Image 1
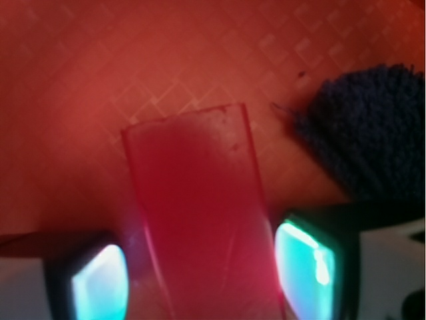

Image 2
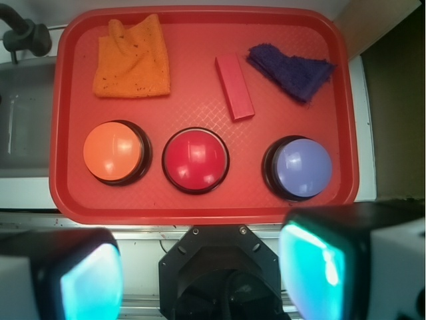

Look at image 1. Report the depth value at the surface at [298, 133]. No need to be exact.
7 centimeters
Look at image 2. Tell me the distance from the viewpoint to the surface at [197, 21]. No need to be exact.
31 centimeters
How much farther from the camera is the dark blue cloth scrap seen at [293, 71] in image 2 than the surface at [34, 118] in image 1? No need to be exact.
23 centimeters
